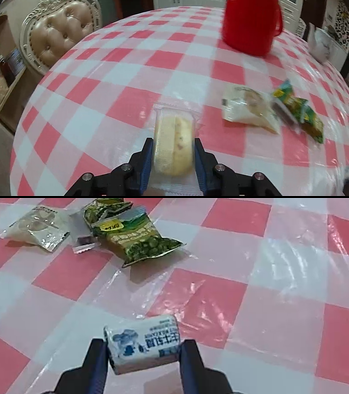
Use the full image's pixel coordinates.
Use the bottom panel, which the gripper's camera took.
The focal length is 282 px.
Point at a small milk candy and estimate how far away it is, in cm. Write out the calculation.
Location: (143, 349)
Edges: (108, 352), (180, 336)
Apparent span = √((180 − 108)² + (352 − 336)²) = 74 px
Actual span ≈ 3.1 cm
Depth = focal length × actual span ÷ apparent span = 282 × 3.1 ÷ 74 = 11.8 cm
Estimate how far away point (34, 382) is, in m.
0.158
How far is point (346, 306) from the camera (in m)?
0.146
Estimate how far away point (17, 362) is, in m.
0.172
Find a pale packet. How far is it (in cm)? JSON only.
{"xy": [39, 227], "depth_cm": 26.5}
